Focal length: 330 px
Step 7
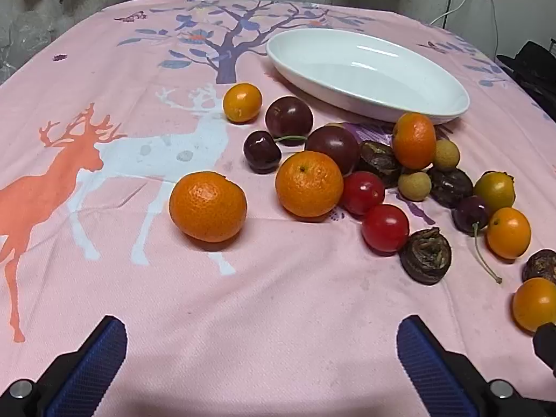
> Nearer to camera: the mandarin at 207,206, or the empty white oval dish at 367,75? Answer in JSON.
{"value": "mandarin"}
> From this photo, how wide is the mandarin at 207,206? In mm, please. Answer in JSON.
{"value_mm": 45}
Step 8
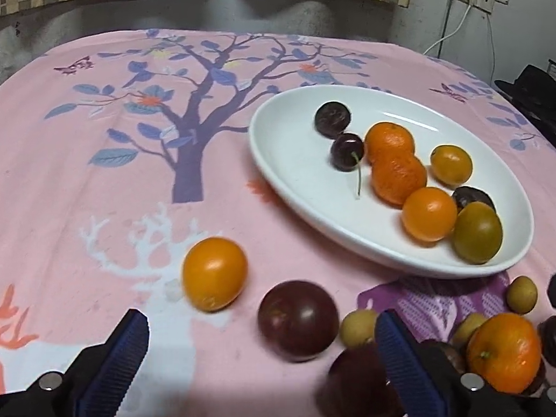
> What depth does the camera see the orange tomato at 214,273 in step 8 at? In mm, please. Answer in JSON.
{"value_mm": 163}
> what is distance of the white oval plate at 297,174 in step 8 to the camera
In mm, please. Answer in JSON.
{"value_mm": 256}
